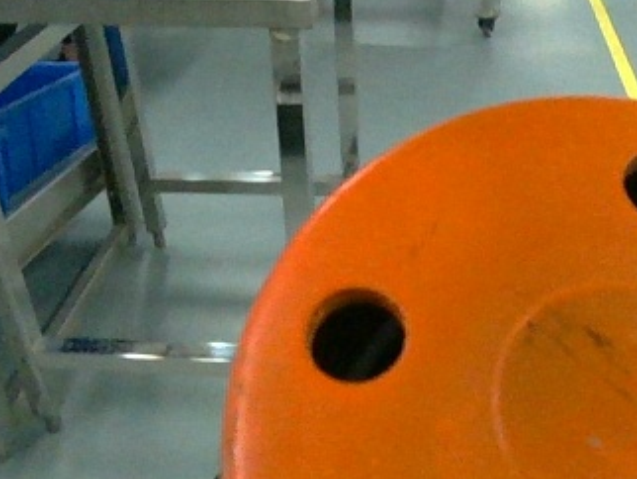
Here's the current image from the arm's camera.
<question>I'm wondering how far the large orange disc-shaped cap at (622, 398) is from the surface at (366, 214).</question>
<answer>Estimated: 3.1 centimeters.</answer>
<question>What's the depth of the large orange disc-shaped cap at (622, 398) in this frame?</question>
<answer>7.1 centimeters or so.</answer>
<question>How far is the surface at (564, 189) from me, looking through this camera?</question>
<answer>The depth is 8.3 centimeters.</answer>
